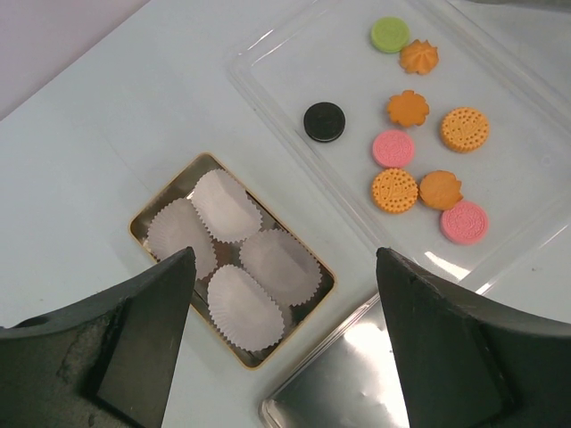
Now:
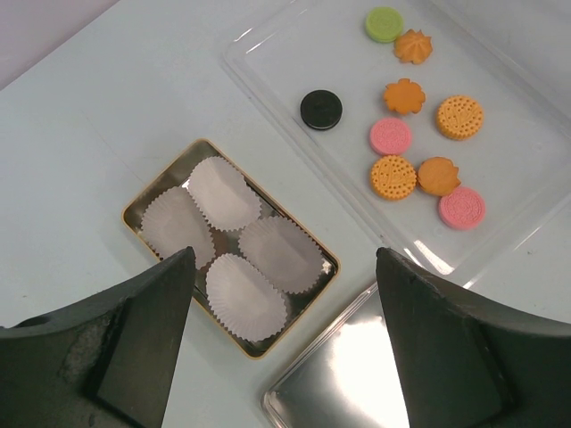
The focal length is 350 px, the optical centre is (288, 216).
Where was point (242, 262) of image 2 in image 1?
[242, 273]
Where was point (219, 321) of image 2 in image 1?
[219, 331]
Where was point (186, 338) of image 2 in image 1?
[188, 345]
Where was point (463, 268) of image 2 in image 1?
[465, 282]
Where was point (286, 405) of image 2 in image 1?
[284, 413]
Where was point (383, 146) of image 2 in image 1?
[385, 159]
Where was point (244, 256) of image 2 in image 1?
[245, 267]
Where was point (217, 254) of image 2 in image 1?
[219, 265]
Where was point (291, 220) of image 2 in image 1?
[289, 234]
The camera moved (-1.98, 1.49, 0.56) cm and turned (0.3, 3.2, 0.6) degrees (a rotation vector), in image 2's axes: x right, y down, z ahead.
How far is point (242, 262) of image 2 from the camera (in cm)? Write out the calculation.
Match in image 1: (242, 273)
Lens distortion: small
Without the rotation = (242, 273) rotated by (-0.3, -3.2, -0.6) degrees = (223, 276)
Disparity in x = 223 - 242 = -19 px
Pixels from centre = 223 - 288 = -65 px
Depth = (focal length * move right - pixels from centre * move ahead) / disparity = (350 * (-1.98) - (-65) * 0.56) / (-19) = (-693 - (-36.4)) / (-19) = -656.6 / (-19) = 34.6 cm
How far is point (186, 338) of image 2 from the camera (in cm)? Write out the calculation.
Match in image 1: (188, 345)
Lens distortion: small
Without the rotation = (188, 345) rotated by (-0.3, -3.2, -0.6) degrees = (168, 351)
Disparity in x = 168 - 186 = -18 px
Pixels from centre = 168 - 288 = -120 px
Depth = (focal length * move right - pixels from centre * move ahead) / disparity = (350 * (-1.98) - (-120) * 0.56) / (-18) = (-693 - (-67.2)) / (-18) = -625.8 / (-18) = 34.8 cm
